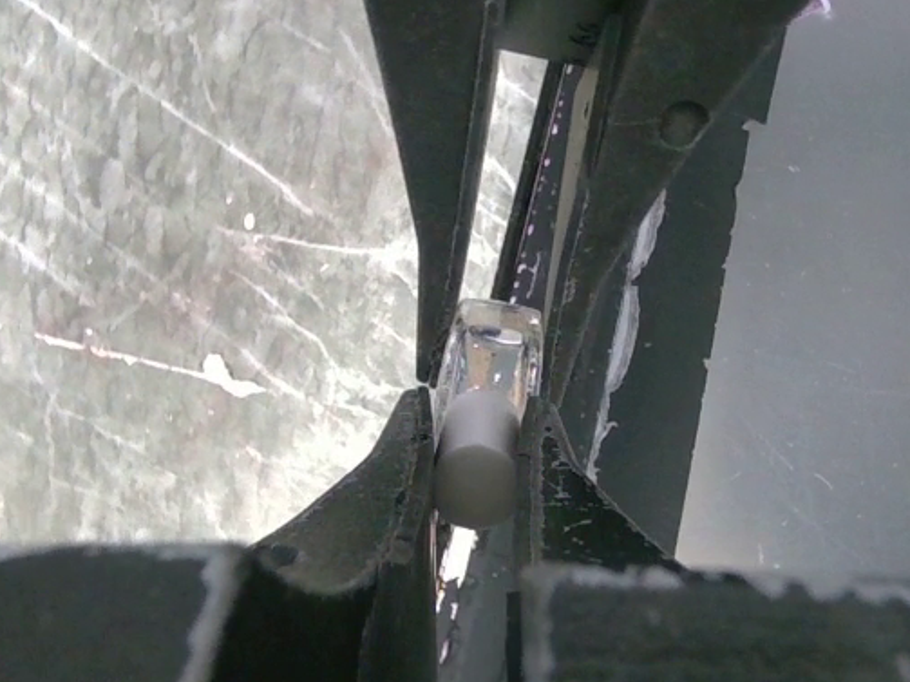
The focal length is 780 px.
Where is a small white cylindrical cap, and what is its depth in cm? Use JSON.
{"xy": [476, 445], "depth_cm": 11.4}
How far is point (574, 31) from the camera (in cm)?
14.0
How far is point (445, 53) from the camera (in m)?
0.117
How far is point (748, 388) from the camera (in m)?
0.436
